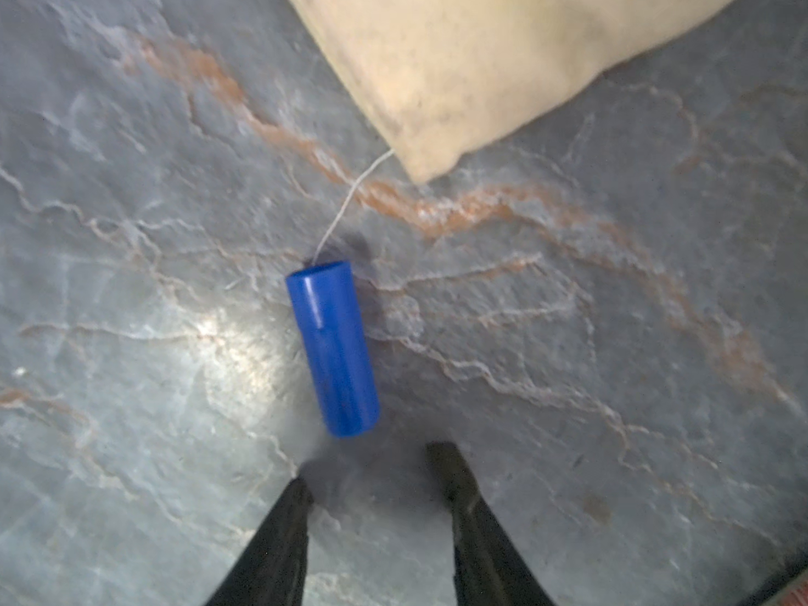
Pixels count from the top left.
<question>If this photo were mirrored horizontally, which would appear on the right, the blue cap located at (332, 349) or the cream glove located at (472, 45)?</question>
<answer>The blue cap</answer>
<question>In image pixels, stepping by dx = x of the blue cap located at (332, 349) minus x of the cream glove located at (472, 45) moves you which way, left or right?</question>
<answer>Left</answer>
